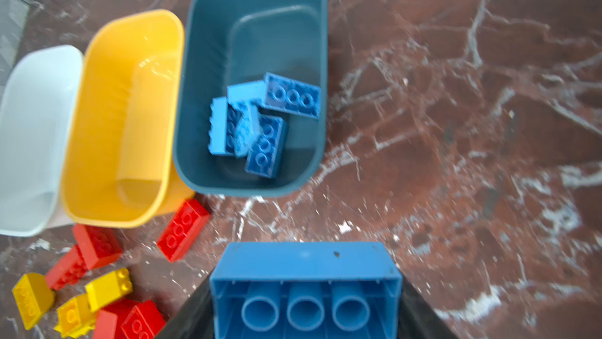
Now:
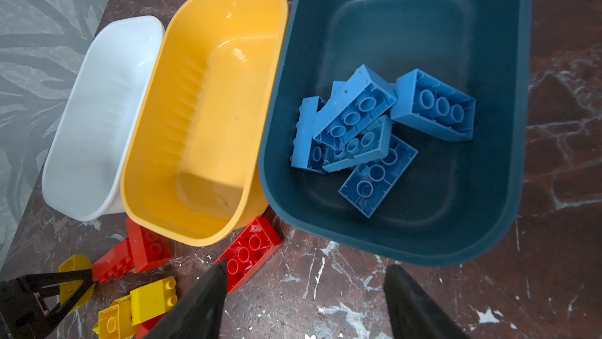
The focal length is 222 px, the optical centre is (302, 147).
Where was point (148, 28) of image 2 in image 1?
[67, 56]
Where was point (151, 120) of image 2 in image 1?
[83, 137]
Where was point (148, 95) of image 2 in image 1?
[76, 116]
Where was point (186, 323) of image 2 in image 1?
on the gripper
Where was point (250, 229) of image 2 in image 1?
[183, 210]
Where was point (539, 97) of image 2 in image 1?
[365, 78]
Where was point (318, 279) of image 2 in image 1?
[239, 235]
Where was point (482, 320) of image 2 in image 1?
[342, 230]
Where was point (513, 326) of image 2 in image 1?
[358, 229]
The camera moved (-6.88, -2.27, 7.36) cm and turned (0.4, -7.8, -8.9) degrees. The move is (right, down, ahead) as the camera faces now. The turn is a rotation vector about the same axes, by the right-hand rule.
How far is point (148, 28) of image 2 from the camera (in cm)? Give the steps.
In image 1: (67, 56)
Lens distortion: small, but non-square pixels can throw off triangulation
Estimated depth ≈ 30.4 cm
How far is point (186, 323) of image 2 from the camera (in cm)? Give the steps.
In image 1: it moves with the camera, so can't triangulate
Estimated depth ≈ 6.3 cm
